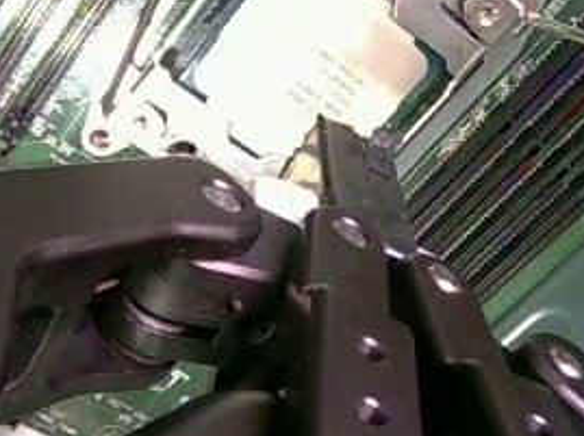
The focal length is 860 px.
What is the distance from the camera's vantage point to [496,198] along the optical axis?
222 millimetres

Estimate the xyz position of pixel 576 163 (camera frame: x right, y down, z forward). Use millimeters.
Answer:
(72, -14, 218)

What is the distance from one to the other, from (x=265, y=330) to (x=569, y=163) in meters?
0.13

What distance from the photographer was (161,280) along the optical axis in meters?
0.11

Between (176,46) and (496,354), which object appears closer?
(496,354)

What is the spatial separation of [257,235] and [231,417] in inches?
1.45

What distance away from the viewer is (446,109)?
0.687 ft

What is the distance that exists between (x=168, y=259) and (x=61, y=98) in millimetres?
114

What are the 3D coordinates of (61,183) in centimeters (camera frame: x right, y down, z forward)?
(-2.7, -0.4, 9.9)

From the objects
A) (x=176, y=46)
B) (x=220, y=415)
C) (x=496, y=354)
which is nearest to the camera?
(x=220, y=415)

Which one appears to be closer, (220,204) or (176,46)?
(220,204)

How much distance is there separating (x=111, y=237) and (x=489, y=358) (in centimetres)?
4.8

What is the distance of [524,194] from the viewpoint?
22.2 cm

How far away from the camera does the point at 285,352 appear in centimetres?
10.0

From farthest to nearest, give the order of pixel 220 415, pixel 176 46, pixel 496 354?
pixel 176 46, pixel 496 354, pixel 220 415

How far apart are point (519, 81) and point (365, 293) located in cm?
12.1

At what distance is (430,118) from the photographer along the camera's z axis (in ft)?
0.68

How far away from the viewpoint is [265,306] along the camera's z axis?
0.373ft

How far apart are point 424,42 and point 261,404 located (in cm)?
12.6

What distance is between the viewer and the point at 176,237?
0.336ft

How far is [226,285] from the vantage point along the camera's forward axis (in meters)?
0.11

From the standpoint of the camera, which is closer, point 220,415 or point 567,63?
point 220,415

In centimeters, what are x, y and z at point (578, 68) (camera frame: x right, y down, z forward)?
(6.8, -3.6, 20.6)
